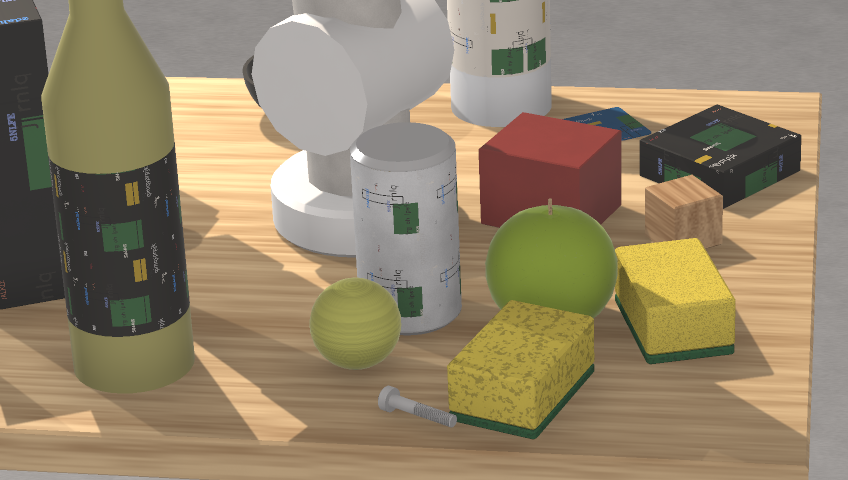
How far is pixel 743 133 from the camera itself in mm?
1793

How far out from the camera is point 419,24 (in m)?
1.70

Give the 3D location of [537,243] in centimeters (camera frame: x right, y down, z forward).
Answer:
(7.0, 0.2, 156.8)

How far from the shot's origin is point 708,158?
1.76 metres

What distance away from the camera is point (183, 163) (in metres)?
1.85

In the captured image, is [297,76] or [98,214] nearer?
[98,214]

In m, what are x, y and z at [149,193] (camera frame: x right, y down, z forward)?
(-0.163, -0.028, 1.510)

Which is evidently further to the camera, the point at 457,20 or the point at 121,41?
the point at 457,20

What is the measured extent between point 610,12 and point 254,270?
2090 millimetres

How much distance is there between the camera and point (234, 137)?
6.204ft

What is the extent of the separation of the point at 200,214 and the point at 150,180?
0.27 meters

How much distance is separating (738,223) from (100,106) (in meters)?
0.48

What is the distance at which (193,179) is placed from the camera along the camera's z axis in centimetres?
183.0

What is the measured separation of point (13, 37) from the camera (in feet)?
5.21

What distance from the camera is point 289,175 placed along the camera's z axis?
5.735 ft

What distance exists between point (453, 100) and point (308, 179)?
0.670ft

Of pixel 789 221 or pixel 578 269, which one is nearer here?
pixel 578 269
